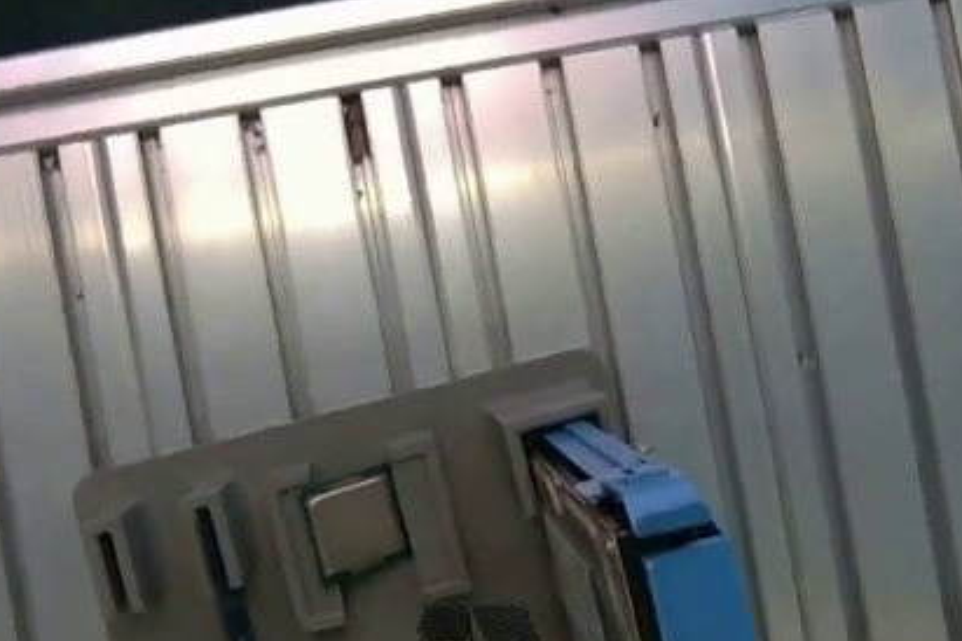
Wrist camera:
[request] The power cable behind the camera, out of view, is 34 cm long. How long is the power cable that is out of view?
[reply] 34 cm
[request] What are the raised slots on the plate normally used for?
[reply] Holding inserted parts
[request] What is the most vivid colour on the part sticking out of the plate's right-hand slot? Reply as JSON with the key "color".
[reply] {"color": "blue"}
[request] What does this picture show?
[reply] A grey-brown plate with slots and a square metallic piece lies on a grooved metal surface, with a partly blue object fitted in its right-hand slot.
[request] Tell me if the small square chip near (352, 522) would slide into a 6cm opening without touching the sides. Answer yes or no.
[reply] Yes.
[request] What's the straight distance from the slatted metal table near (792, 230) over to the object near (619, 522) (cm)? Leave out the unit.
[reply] 20.4
